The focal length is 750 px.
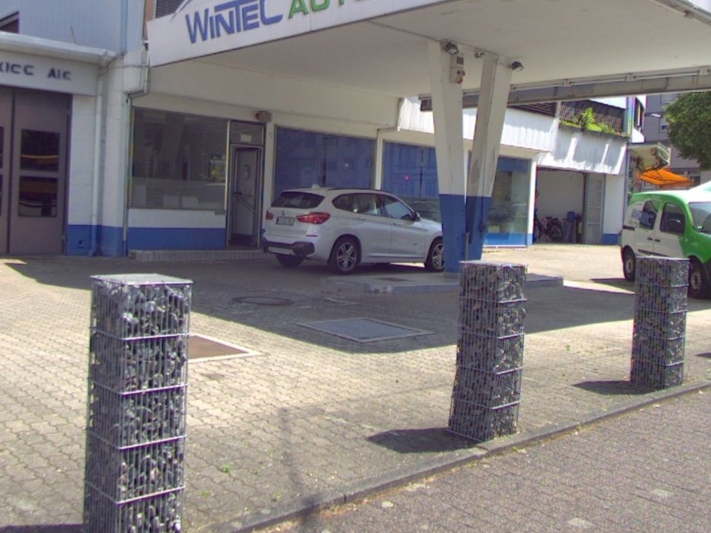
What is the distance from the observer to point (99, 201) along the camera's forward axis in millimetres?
15261

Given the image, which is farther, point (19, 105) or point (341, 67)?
point (341, 67)

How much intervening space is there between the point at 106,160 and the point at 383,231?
5850 millimetres

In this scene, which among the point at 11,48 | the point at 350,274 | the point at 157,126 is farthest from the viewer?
the point at 157,126

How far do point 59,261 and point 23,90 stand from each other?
327cm

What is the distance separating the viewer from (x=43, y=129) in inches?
562

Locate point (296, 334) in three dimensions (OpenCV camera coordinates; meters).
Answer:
(-0.59, 0.64, 7.45)

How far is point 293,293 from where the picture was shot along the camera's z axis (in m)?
10.5

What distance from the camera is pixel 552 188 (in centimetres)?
3100

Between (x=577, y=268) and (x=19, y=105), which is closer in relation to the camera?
(x=19, y=105)

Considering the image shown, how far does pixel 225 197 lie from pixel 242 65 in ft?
9.22

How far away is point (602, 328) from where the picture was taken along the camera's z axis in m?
8.84

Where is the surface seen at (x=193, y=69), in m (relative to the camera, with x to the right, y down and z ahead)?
(-3.31, -3.85, 14.96)

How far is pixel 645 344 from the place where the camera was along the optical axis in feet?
20.7

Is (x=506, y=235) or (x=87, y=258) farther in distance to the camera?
(x=506, y=235)

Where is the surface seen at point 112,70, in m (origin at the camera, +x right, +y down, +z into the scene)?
(-4.95, -3.85, 14.86)

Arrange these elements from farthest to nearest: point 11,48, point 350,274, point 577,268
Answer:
point 577,268 → point 11,48 → point 350,274

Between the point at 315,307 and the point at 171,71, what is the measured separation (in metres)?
7.61

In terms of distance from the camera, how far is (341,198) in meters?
13.9

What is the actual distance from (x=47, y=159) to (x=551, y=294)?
11154mm

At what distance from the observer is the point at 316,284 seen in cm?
1191

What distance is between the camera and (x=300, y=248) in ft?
45.3

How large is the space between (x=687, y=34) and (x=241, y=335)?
28.6ft
